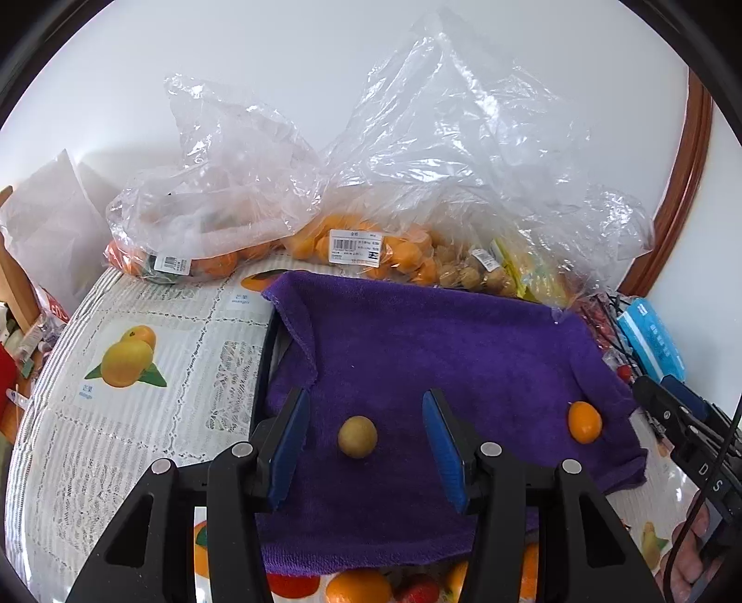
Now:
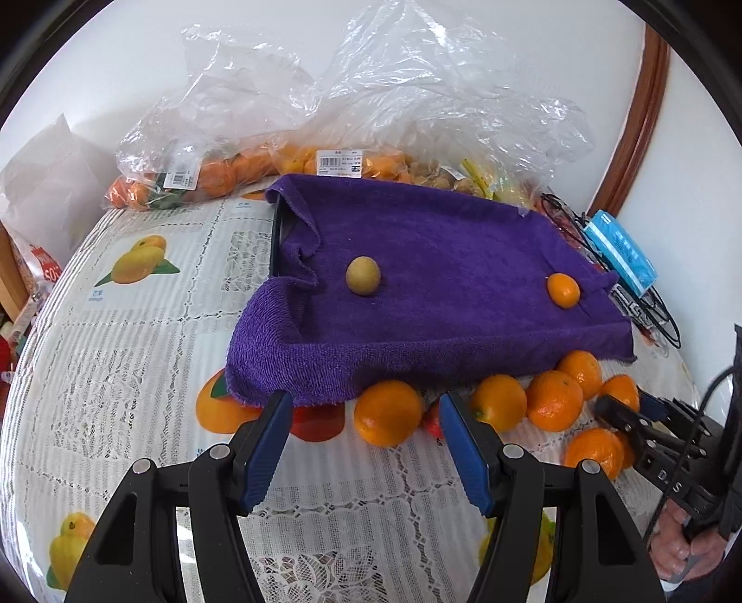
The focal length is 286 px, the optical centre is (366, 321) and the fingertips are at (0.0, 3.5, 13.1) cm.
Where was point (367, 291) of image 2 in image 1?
[360, 456]
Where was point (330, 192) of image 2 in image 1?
[338, 296]
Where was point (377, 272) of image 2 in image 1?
[374, 436]
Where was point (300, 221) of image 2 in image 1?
[296, 345]
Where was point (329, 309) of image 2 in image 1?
[316, 471]
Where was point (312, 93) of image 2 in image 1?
[317, 177]
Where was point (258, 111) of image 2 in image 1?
[254, 189]
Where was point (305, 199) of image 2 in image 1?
[307, 306]
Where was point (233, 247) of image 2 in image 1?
[222, 366]
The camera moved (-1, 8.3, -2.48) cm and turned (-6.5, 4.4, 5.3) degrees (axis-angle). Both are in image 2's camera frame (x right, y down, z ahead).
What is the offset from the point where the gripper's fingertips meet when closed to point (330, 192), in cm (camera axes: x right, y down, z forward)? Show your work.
In image 1: (338, 296)
Lens distortion: too large to triangulate
Depth by eye ~ 25.8 cm
Right of the camera ~ -3.6 cm
Down from the camera ~ -12.6 cm
Offset = (right, down, depth) - fingertips = (-3.6, -12.6, 25.8) - (0.0, 3.5, 13.1) = (-3.6, -16.1, 12.7) cm
Would closing now pinch that exact spot? no
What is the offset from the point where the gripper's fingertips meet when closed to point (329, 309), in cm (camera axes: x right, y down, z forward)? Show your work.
In image 1: (316, 471)
Lens distortion: too large to triangulate
Depth by eye ~ 18.4 cm
Right of the camera = (x - centre x) * depth / focal length = (329 - 366) * 18.4 / 286 = -2.4 cm
Down from the camera = (y - centre y) * depth / focal length = (309 - 321) * 18.4 / 286 = -0.8 cm
Offset = (right, down, depth) - fingertips = (-2.4, -0.8, 18.4) - (0.0, 3.5, 13.1) = (-2.4, -4.3, 5.3) cm
Would closing now pinch that exact spot? no
